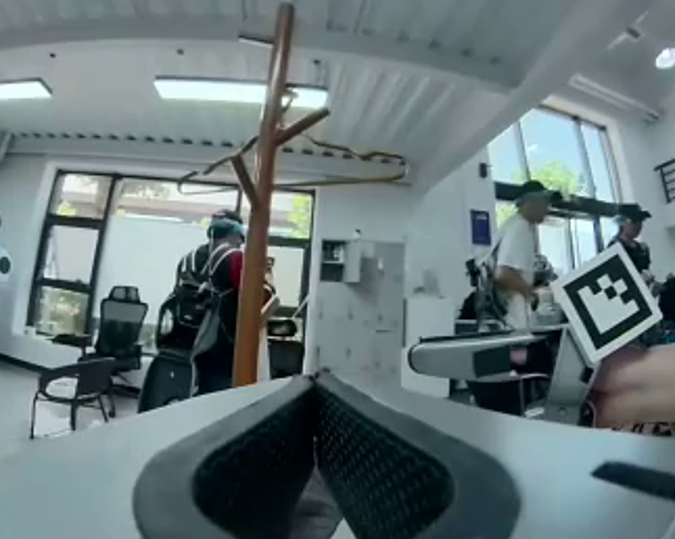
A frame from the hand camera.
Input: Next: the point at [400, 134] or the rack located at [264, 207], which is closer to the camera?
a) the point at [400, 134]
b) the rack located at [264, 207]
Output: b)
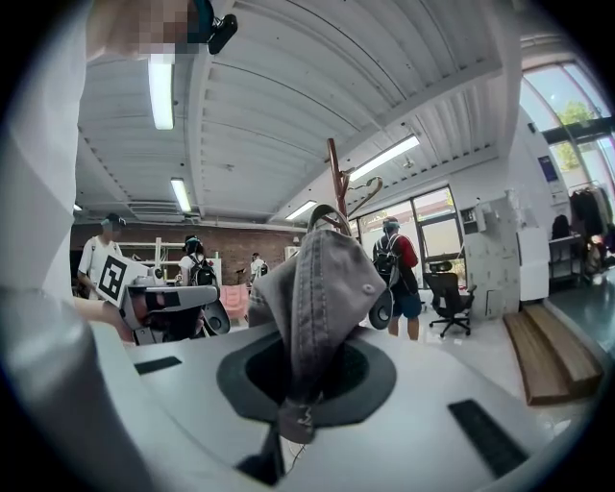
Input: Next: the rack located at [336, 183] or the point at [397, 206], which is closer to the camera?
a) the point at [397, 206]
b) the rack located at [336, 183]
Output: b)
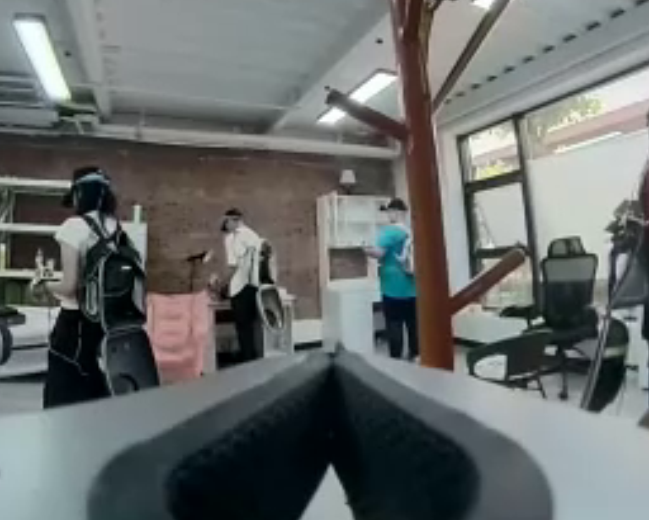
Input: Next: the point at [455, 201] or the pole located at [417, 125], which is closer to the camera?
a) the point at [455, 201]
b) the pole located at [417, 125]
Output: b)
